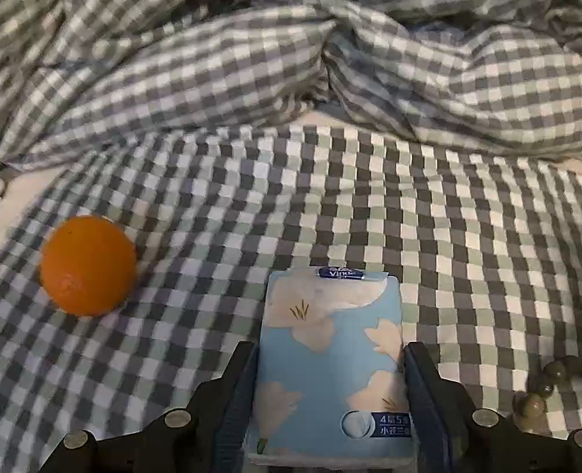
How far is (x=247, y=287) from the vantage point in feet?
0.572

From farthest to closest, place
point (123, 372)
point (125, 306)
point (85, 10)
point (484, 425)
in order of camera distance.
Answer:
point (85, 10)
point (125, 306)
point (123, 372)
point (484, 425)

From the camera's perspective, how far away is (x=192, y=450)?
0.223ft

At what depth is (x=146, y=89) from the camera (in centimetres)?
23.2

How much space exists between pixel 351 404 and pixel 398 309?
40 millimetres

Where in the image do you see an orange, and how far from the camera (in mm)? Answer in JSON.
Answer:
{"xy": [88, 264], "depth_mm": 156}

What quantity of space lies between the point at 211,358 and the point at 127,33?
24.6cm

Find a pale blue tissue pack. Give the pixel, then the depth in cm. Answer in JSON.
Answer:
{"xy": [333, 368], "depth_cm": 10.7}

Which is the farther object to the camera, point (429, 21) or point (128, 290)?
point (429, 21)

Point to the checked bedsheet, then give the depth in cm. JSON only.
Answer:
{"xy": [459, 234], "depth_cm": 18.6}

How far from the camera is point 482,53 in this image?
215 mm

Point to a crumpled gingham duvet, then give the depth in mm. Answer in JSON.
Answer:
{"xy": [343, 8], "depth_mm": 216}

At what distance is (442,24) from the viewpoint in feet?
0.742

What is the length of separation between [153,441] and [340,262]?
131 millimetres

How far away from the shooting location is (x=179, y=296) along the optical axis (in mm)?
174

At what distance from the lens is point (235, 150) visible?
0.238 meters

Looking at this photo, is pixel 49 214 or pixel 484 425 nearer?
pixel 484 425

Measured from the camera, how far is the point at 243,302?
0.168 metres

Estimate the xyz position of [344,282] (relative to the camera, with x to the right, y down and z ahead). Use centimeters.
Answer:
(2.0, 1.7, 13.1)

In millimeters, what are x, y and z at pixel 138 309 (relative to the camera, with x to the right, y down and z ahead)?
(-80, 36, 172)

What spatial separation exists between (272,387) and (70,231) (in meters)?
0.132
